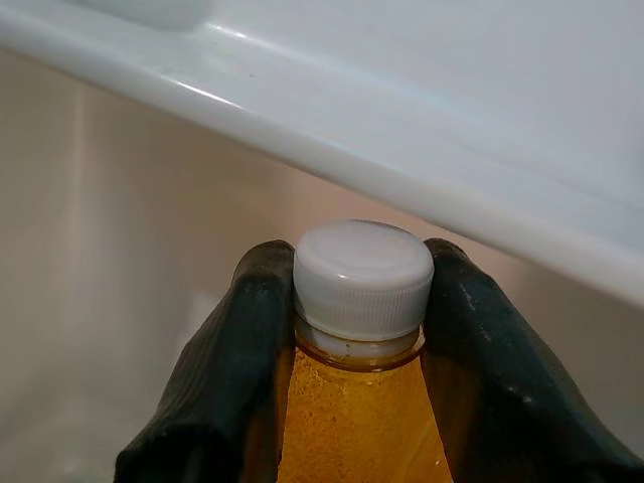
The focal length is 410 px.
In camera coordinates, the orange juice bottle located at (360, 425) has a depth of 8 centimeters.
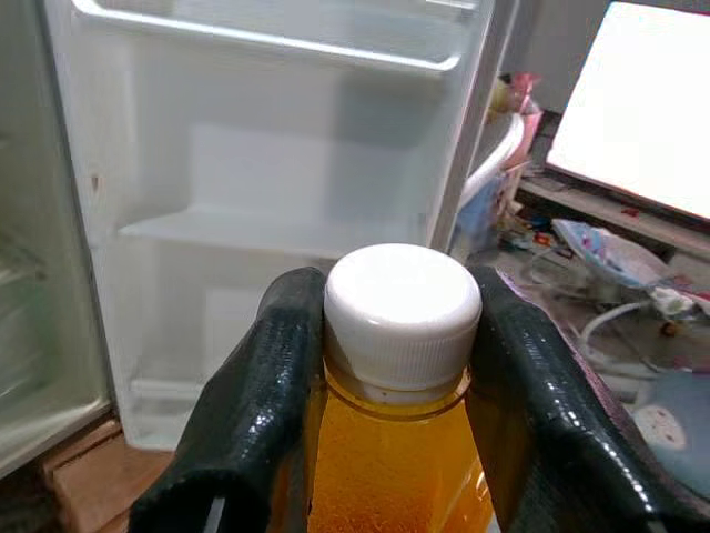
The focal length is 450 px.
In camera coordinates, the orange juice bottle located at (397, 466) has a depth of 9 centimeters.
